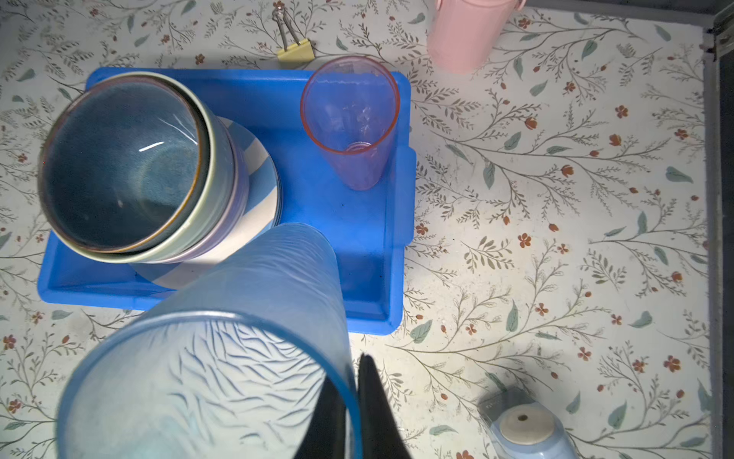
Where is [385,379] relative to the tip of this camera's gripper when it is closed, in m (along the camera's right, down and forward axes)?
(0.040, 0.126, 0.216)

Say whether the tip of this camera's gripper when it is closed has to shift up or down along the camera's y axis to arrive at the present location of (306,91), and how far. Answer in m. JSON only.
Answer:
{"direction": "up", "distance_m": 0.156}

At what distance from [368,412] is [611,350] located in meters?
0.387

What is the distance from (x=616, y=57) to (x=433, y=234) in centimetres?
34.5

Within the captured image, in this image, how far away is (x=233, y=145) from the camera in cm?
25.5

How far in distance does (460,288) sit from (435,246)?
57 millimetres

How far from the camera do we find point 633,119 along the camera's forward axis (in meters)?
0.339

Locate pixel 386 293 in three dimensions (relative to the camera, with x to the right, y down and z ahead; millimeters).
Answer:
(33, 67, 263)

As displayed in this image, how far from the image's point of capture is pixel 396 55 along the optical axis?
14.91 inches

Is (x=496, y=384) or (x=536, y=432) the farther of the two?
(x=496, y=384)

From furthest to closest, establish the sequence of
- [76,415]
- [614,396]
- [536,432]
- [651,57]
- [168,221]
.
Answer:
[651,57]
[614,396]
[536,432]
[168,221]
[76,415]

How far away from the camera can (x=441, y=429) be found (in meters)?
0.298

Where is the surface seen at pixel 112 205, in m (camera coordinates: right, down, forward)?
(-0.234, -0.016, 0.250)

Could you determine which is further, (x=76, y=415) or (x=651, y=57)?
(x=651, y=57)

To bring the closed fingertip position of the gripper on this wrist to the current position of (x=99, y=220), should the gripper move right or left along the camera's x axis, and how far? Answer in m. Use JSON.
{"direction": "left", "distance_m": 0.228}

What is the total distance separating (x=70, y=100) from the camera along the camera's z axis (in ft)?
1.331

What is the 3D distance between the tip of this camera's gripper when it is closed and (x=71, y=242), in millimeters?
249

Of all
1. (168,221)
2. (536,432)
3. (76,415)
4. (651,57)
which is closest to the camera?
(76,415)

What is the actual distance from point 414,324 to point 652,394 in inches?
10.56

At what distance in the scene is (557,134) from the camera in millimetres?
343

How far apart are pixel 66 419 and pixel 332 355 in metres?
0.077

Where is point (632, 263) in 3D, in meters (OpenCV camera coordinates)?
(0.338, 0.046, 0.311)

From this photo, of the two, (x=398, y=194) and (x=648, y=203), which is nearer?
(x=398, y=194)

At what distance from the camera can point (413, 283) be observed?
1.070 ft

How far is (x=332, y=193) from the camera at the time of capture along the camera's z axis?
0.348 m

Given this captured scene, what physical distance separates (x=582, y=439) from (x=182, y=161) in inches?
20.38

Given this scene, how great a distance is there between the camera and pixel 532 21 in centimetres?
37.1
